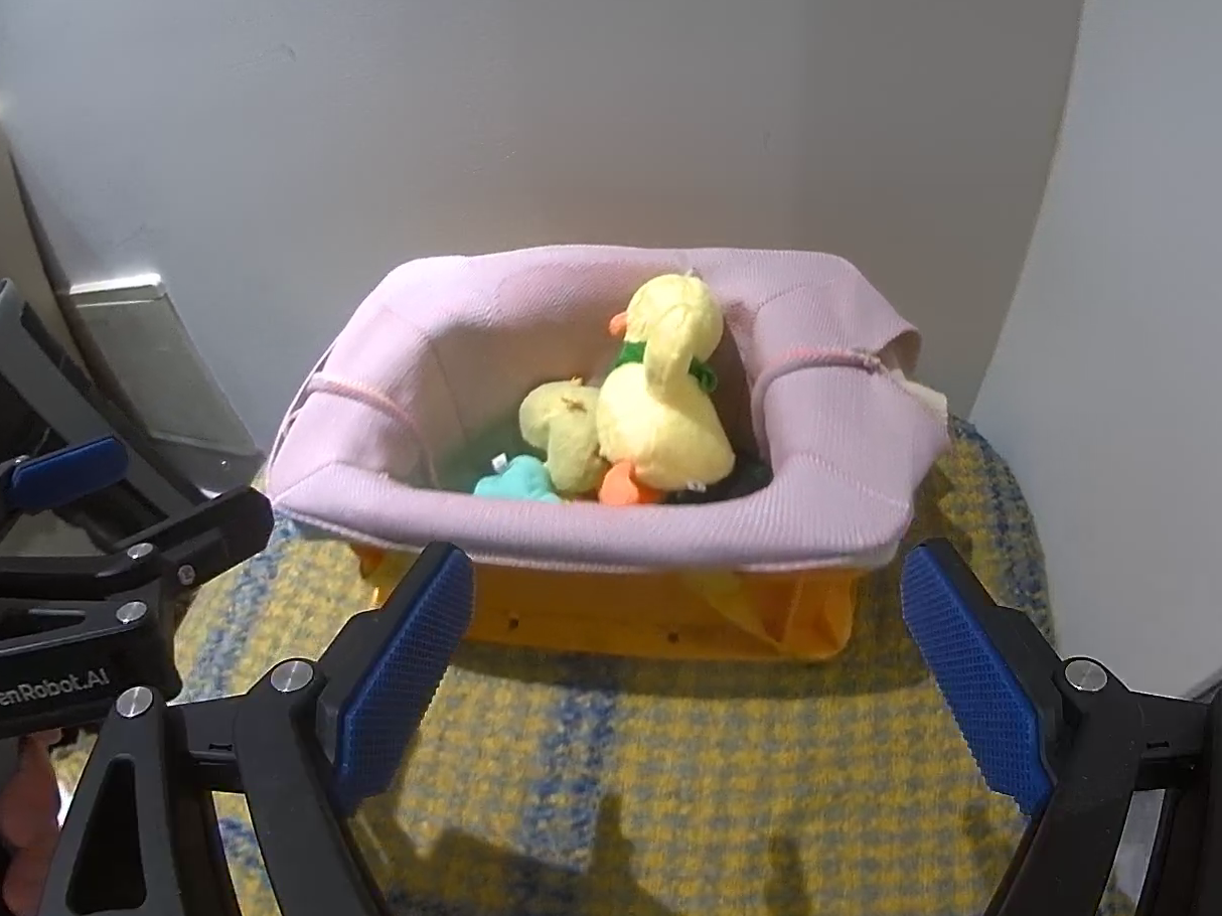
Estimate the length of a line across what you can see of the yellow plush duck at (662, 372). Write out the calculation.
True span ~ 11.1 cm
Opposite edges: (658, 277), (667, 491)
Span in the image = sqrt((667 - 658)**2 + (491 - 277)**2) = 214 px
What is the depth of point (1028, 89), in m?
0.33
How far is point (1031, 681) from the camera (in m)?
0.07
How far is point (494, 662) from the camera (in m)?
0.31
